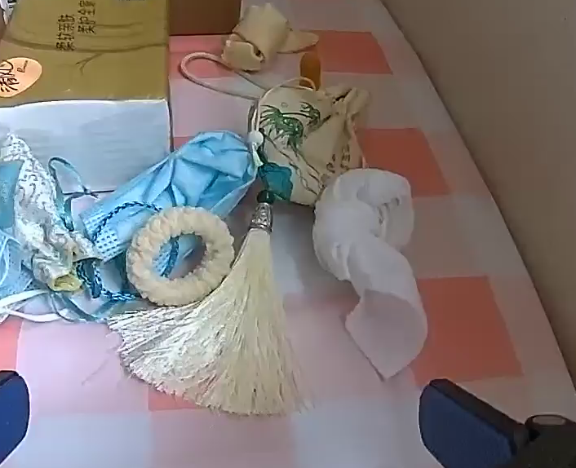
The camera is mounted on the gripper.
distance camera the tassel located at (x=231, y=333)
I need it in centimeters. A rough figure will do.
25cm or so.

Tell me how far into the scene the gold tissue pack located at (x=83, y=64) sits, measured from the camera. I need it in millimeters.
About 279mm.

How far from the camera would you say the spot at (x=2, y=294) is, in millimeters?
Approximately 239mm.

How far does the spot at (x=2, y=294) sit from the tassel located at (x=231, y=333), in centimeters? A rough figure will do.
My estimate is 10cm.

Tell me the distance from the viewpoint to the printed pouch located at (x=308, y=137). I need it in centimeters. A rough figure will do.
It's about 30cm away.

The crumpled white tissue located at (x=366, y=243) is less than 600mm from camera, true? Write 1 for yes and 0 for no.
1

